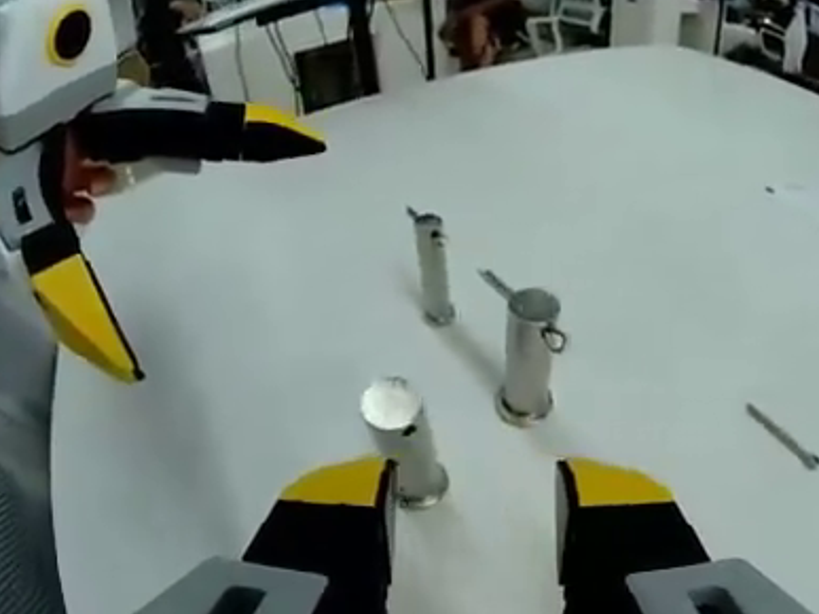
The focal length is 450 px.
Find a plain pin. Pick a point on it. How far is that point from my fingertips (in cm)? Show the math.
Where the fingertips would meet: pixel (467, 467), depth ≈ 12.5 cm
Plain pin: pixel (401, 441), depth ≈ 13.0 cm
Ahead = object depth − fingertip depth = 13.0 − 12.5 = 0.5 cm
Right of the fingertips ≈ -2.0 cm
Down from the fingertips ≈ -0.7 cm
Distance = √(ahead² + right² + down²) = √(0.5² + (-2.0)² + (-0.7)²) = 2.2 cm
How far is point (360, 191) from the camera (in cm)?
37.3
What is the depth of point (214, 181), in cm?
42.8
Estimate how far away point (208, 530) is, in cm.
15.0
